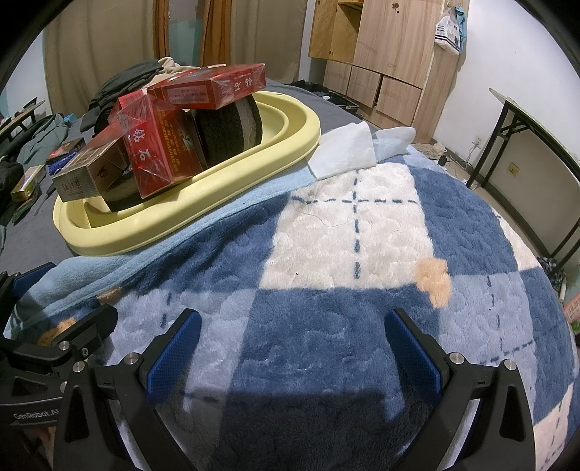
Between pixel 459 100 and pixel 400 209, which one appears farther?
pixel 459 100

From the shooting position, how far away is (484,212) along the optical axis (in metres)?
0.17

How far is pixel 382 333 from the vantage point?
0.11 m

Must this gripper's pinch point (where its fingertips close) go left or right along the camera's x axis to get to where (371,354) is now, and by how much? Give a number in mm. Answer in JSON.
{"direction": "right", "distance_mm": 40}

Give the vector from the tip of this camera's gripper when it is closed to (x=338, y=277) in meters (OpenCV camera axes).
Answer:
(0.027, -0.017, 0.001)

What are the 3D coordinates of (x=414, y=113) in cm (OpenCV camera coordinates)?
(94.0, -98.1, 131.4)

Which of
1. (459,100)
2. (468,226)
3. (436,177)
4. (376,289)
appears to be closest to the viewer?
(376,289)

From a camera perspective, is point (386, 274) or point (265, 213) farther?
point (265, 213)

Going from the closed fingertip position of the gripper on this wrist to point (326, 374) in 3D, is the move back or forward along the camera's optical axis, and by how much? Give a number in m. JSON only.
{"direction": "back", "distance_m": 0.034}

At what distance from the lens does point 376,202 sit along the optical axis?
0.17 metres

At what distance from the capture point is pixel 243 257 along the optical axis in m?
0.14

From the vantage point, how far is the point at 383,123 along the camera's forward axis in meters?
1.58

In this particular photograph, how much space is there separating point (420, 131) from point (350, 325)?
6.440 feet

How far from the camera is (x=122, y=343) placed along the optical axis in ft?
0.33

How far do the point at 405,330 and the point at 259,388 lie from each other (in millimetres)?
71

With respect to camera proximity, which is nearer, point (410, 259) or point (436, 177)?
point (410, 259)

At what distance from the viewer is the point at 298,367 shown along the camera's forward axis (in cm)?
9.8

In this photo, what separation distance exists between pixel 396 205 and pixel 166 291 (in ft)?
0.59

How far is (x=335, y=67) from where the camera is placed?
63.47 inches

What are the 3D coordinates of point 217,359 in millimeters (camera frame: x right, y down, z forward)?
(-37, 59, 102)

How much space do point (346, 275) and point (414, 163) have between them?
0.584 ft

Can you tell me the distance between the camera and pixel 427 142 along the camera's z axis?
1605 millimetres

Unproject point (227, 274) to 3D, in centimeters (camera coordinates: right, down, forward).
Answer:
(-3.8, 1.9, 13.5)

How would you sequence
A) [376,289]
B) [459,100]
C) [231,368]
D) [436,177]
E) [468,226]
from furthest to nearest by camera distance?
[459,100]
[436,177]
[468,226]
[376,289]
[231,368]

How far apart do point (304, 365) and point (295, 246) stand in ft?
0.24

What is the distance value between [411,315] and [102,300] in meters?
0.20

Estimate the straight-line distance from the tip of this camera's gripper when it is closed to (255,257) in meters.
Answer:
0.04
